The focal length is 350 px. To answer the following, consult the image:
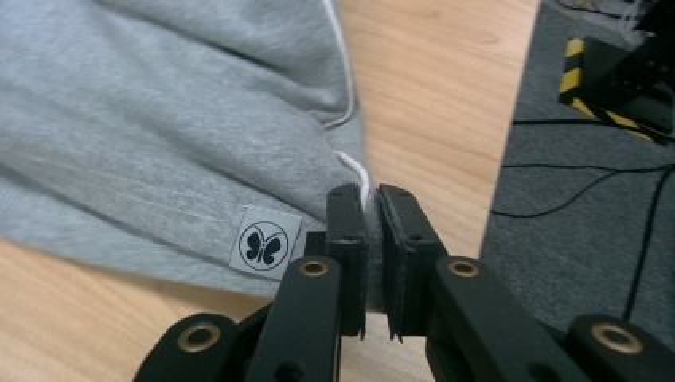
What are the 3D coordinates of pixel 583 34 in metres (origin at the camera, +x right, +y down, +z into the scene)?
(0.881, -0.559, 1.225)

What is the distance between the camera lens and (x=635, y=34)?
1247 millimetres

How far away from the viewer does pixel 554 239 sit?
0.887 meters

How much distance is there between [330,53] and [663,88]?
1.454m

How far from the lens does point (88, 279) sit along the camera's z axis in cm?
14.2

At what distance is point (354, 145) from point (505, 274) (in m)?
0.809

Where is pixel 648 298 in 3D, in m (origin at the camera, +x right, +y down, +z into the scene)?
(0.776, 0.268, 0.854)

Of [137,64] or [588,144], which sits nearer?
[137,64]

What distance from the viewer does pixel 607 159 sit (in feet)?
3.312

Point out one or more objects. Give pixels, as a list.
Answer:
- white cord (347,163)

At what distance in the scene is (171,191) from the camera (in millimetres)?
140

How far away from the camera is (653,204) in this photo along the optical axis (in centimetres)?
96.4

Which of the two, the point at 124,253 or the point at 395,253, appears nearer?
the point at 395,253

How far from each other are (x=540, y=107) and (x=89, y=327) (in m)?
1.222

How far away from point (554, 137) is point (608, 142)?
6.90 inches

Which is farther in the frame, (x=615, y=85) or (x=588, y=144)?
(x=615, y=85)

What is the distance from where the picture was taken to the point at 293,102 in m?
0.179

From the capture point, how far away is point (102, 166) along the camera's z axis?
0.468ft
